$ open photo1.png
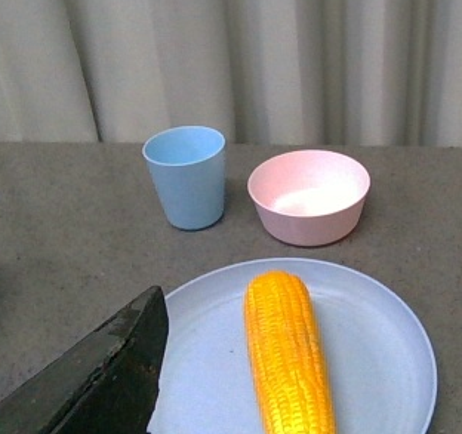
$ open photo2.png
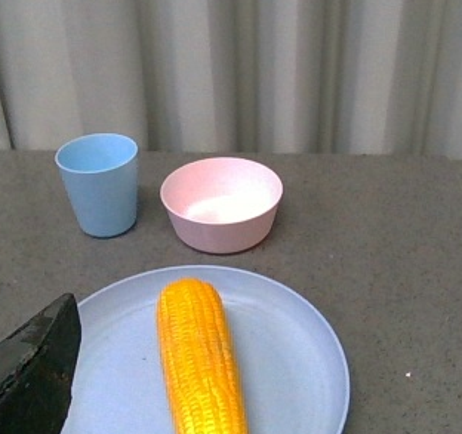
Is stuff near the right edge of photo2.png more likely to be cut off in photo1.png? yes
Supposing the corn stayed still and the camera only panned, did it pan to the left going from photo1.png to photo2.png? no
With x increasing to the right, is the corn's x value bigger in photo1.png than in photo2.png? yes
